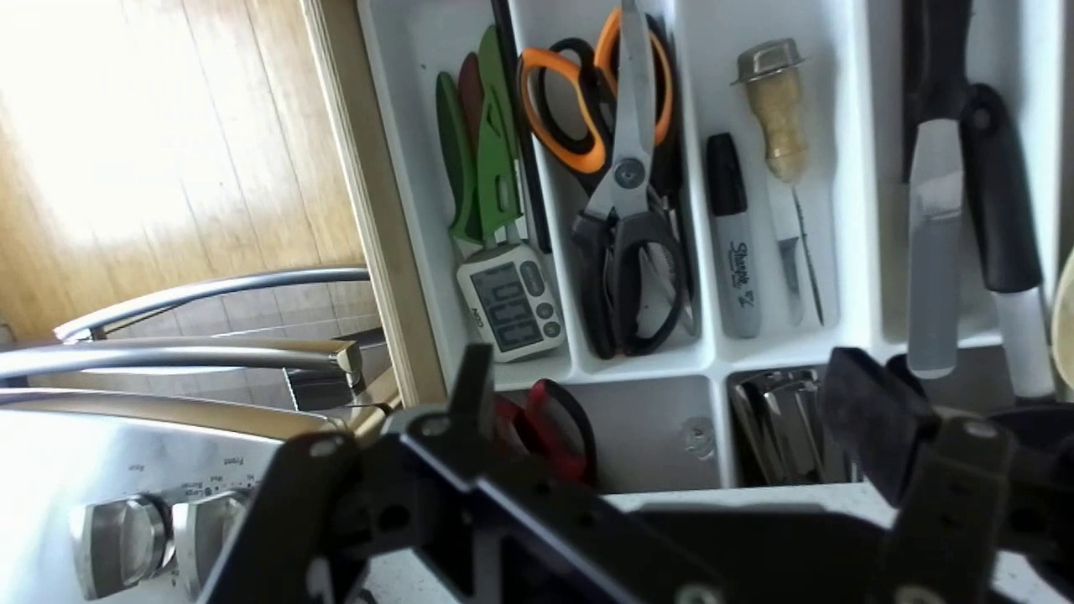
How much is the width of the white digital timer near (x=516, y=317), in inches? 2.5
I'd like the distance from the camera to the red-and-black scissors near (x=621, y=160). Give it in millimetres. 369
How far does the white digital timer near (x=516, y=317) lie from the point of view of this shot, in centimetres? 45.4
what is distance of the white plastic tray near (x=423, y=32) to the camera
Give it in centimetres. 44.0
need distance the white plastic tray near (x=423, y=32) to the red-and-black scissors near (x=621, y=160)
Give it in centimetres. 18.5
